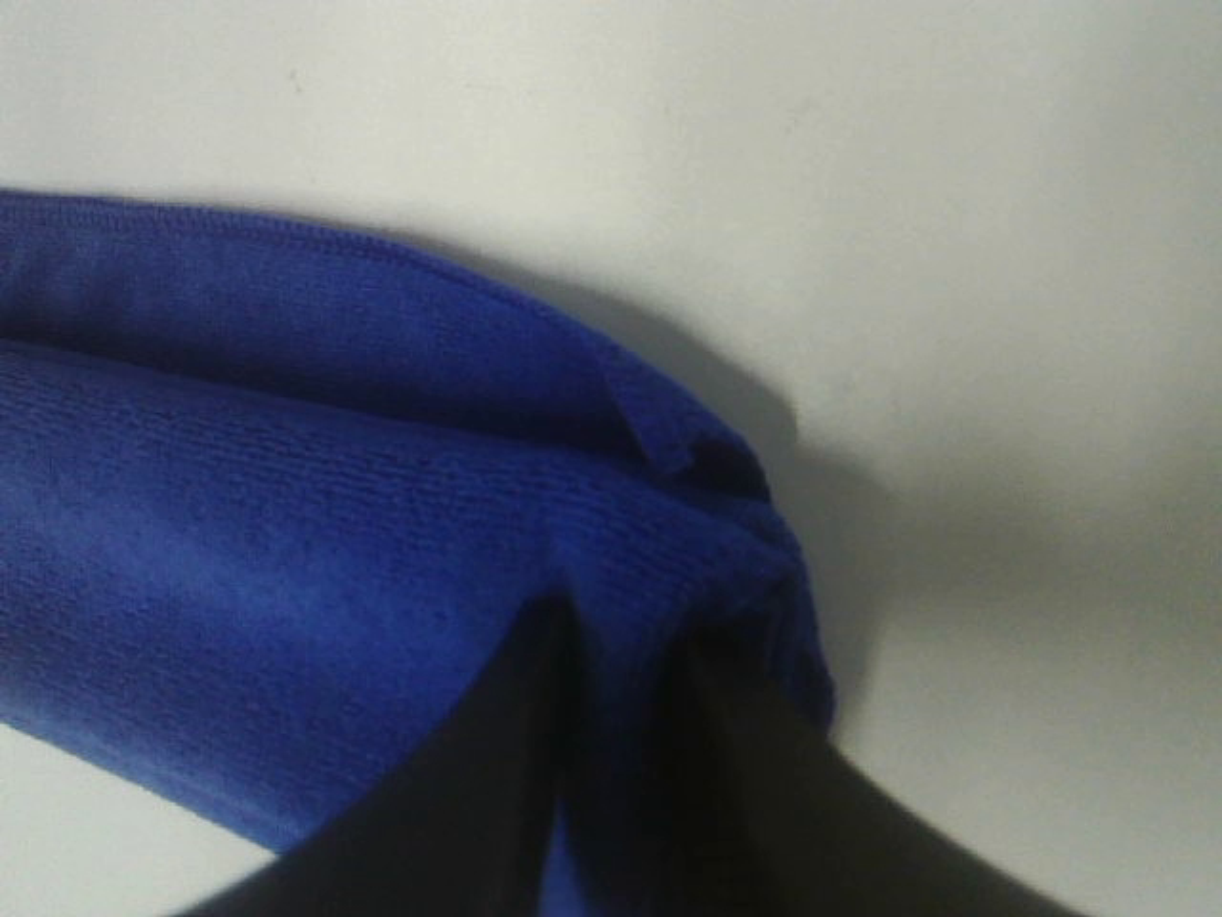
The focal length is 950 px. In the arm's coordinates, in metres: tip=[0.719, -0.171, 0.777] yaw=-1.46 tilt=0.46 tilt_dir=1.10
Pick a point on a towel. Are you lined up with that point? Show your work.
Towel: at (287, 516)
Going straight down, the gripper lands at: (612, 673)
Error right in the image ≈ -0.050 m
Error up in the image ≈ 0.016 m
Image right, in the arm's axes = (cos(yaw), sin(yaw)) = (cos(-1.46), sin(-1.46)) = (0.111, -0.994)
Image up, in the arm's axes = (-sin(yaw), cos(yaw)) = (0.994, 0.111)
Move = error right · image right + error up · image up = -0.050 · (0.111, -0.994) + 0.016 · (0.994, 0.111) = (0.010, 0.051) m
Goal = tip + move = (0.719, -0.171) + (0.010, 0.051) = (0.729, -0.120) m
Distance to move = √(0.010² + 0.051²) = 0.052 m
Lined up (within 0.02 m)? 0.052 ≥ 0.02, so no
